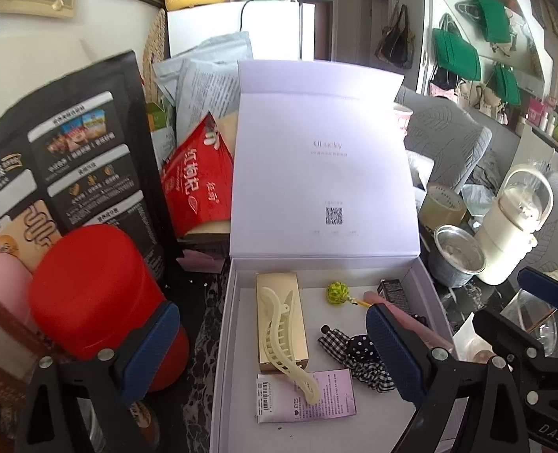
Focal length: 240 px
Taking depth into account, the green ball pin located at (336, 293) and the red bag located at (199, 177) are 206 millimeters apart.
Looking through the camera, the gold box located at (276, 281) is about 248 millimeters away.
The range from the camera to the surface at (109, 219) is 187 millimeters.
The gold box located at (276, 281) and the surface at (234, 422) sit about 153 millimeters from each other.
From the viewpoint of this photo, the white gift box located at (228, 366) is 190 millimeters away.
